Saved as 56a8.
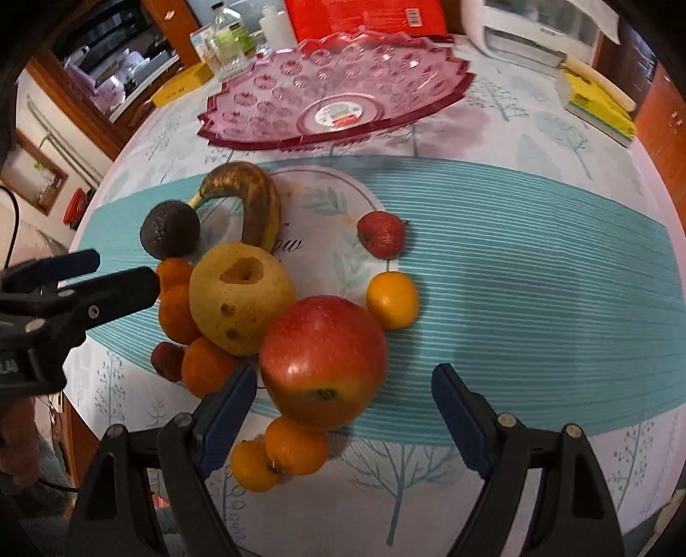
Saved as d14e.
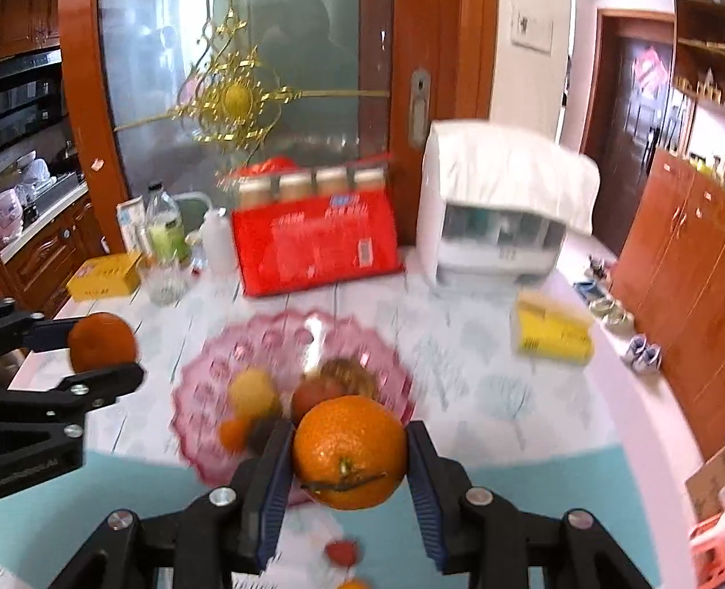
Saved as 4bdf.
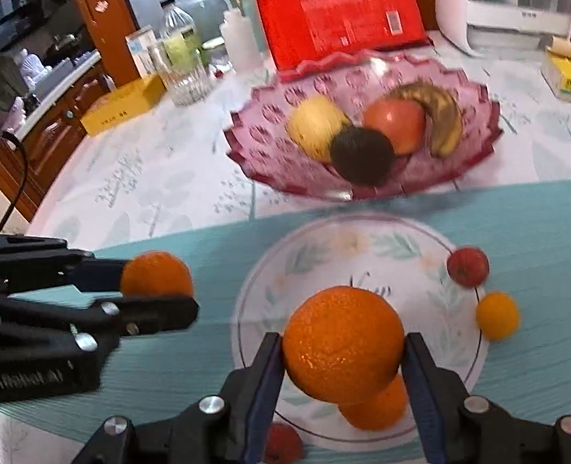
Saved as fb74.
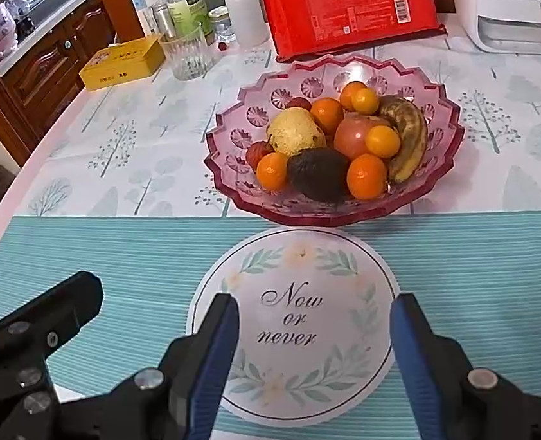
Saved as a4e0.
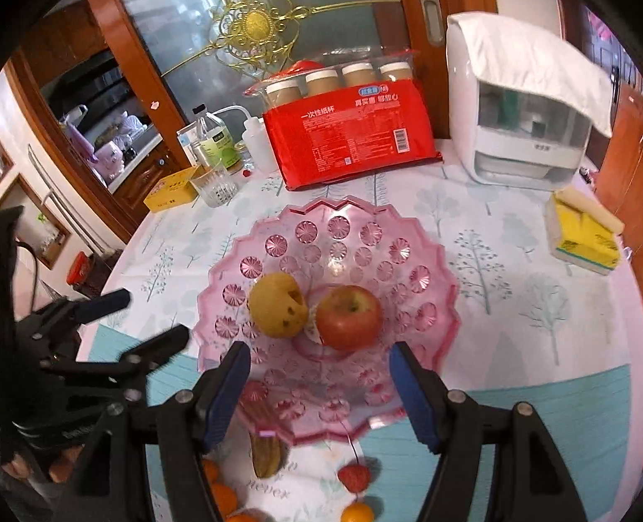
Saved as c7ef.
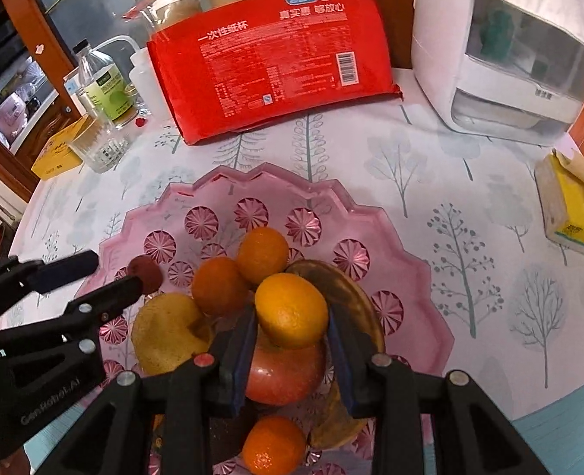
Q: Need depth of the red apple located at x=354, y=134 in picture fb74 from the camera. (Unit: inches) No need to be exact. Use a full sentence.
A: The range from the camera to the red apple located at x=354, y=134 in picture fb74 is 16 in.
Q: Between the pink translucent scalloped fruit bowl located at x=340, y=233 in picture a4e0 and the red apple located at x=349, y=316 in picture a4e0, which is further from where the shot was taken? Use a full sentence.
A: When the red apple located at x=349, y=316 in picture a4e0 and the pink translucent scalloped fruit bowl located at x=340, y=233 in picture a4e0 are compared by camera distance, the farther is the pink translucent scalloped fruit bowl.
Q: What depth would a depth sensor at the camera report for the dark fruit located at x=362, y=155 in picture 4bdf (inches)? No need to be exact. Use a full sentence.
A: The dark fruit located at x=362, y=155 in picture 4bdf has a depth from the camera of 11 in.
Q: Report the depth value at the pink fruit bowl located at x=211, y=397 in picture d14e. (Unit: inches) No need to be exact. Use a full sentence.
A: The range from the camera to the pink fruit bowl located at x=211, y=397 in picture d14e is 15 in.
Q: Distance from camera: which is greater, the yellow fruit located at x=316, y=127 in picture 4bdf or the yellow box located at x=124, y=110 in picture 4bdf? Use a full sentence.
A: Seen from the camera, of the yellow fruit located at x=316, y=127 in picture 4bdf and the yellow box located at x=124, y=110 in picture 4bdf the further one is the yellow box.
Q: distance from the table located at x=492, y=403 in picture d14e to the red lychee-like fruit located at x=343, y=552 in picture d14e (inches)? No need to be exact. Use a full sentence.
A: From the table located at x=492, y=403 in picture d14e to the red lychee-like fruit located at x=343, y=552 in picture d14e it is 11 in.
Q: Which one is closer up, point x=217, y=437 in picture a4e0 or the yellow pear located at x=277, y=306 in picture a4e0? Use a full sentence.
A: Of point x=217, y=437 in picture a4e0 and the yellow pear located at x=277, y=306 in picture a4e0, the one in front from the camera's view is point x=217, y=437 in picture a4e0.
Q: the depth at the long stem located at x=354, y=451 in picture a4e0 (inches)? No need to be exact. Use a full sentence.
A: The picture puts the long stem located at x=354, y=451 in picture a4e0 at a depth of 8 in.
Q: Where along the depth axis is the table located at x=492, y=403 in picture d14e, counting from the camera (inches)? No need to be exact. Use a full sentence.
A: The table located at x=492, y=403 in picture d14e is at a depth of 17 in.
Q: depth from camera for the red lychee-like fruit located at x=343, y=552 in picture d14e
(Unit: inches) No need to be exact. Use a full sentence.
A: The distance from the camera to the red lychee-like fruit located at x=343, y=552 in picture d14e is 10 in.
